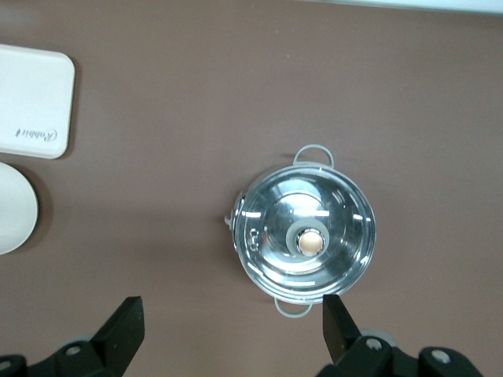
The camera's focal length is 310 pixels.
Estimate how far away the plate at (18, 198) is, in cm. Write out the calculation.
True size ~ 15.8 cm
Edges: (18, 172), (18, 247)
Apparent size = 247 - 172 = 75 px
Distance from the camera = focal length * true size / apparent size = 310 * 15.8 / 75 = 65.3 cm
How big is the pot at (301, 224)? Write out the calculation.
True size ~ 24.9 cm
Edges: (265, 174), (344, 291)
Apparent size = sqrt((344 - 265)**2 + (291 - 174)**2) = 141 px
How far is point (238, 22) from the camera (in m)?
0.632
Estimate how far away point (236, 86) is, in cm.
63.9
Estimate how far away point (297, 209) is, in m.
0.634
